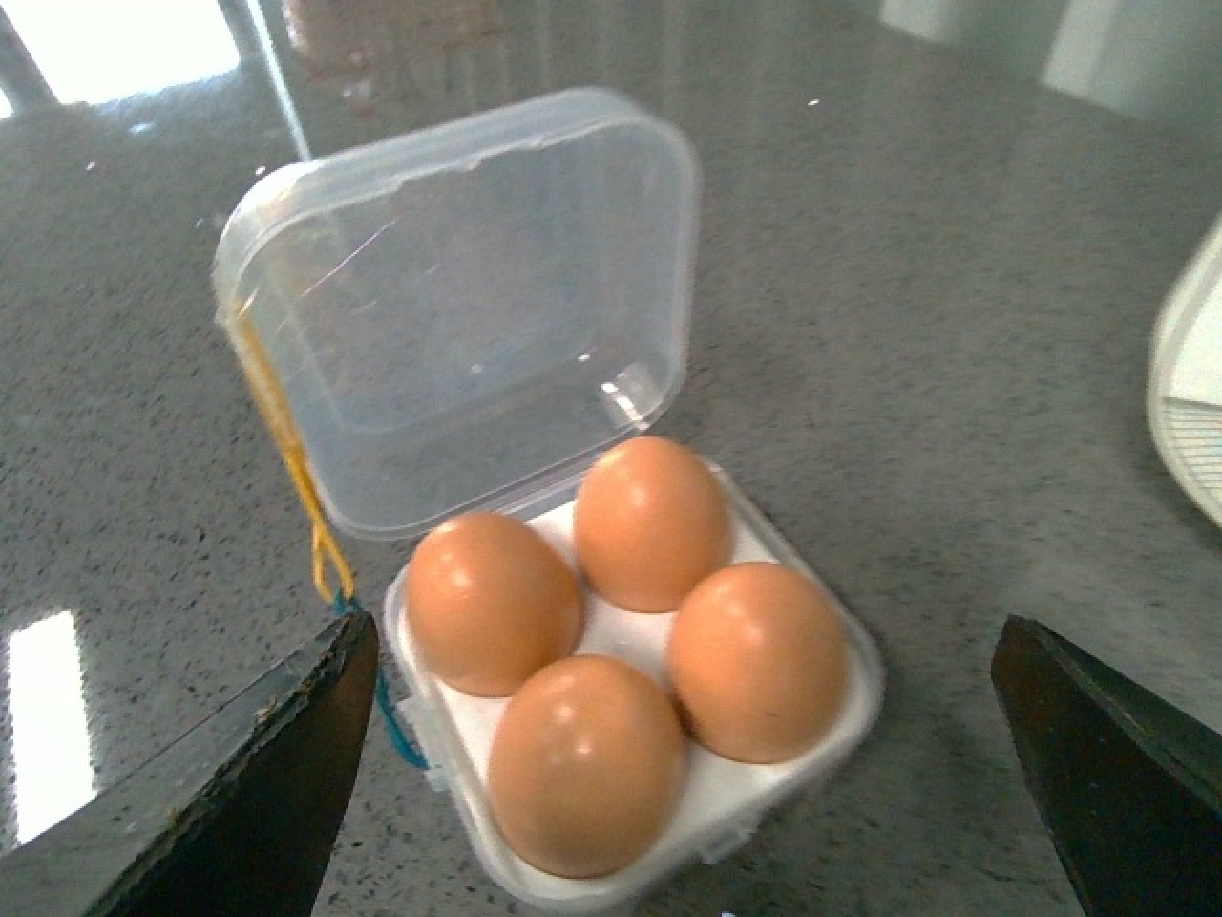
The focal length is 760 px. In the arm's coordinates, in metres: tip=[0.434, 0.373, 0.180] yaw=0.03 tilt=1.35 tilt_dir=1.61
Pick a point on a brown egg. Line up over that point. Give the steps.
Brown egg: pixel (583, 761)
Where the gripper would land: (673, 867)
Gap right in the picture: about -0.017 m
Gap up in the picture: about 0.012 m
Picture right, in the arm's axes = (cos(yaw), sin(yaw)) = (cos(0.03), sin(0.03)) = (1.000, 0.030)
Picture up, in the arm's axes = (-sin(yaw), cos(yaw)) = (-0.030, 1.000)
Move = gap right * picture right + gap up * picture up = -0.017 * (1.000, 0.030) + 0.012 * (-0.030, 1.000) = (-0.017, 0.011) m
New position = tip + move = (0.434, 0.373) + (-0.017, 0.011) = (0.417, 0.384) m
Distance to move = sqrt((-0.017)^2 + 0.011^2) = 0.02025 m
Lined up before the move (within 0.02 m)? 0.02025 >= 0.02, so no
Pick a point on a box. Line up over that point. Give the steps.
Box: pixel (850, 707)
Where the gripper would land: (673, 867)
Gap right in the picture: about 0.043 m
Gap up in the picture: about 0.033 m
Picture right, in the arm's axes = (cos(yaw), sin(yaw)) = (cos(0.03), sin(0.03)) = (1.000, 0.030)
Picture up, in the arm's axes = (-sin(yaw), cos(yaw)) = (-0.030, 1.000)
Move = gap right * picture right + gap up * picture up = 0.043 * (1.000, 0.030) + 0.033 * (-0.030, 1.000) = (0.042, 0.034) m
New position = tip + move = (0.434, 0.373) + (0.042, 0.034) = (0.476, 0.407) m
Distance to move = sqrt(0.042^2 + 0.034^2) = 0.054 m
Lined up before the move (within 0.02 m)? 0.054 >= 0.02, so no
